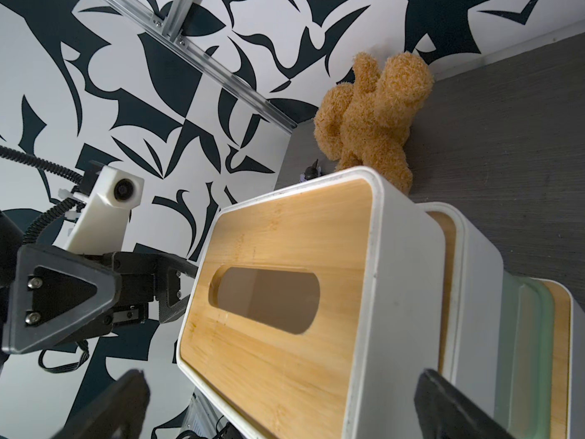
> Which sideways direction, right or left, would not bring the gripper nearer to the brown teddy bear as the camera sees it?
left
> In a left-right flipped copy of this image, is the gripper to the right or left of the brown teddy bear?
right
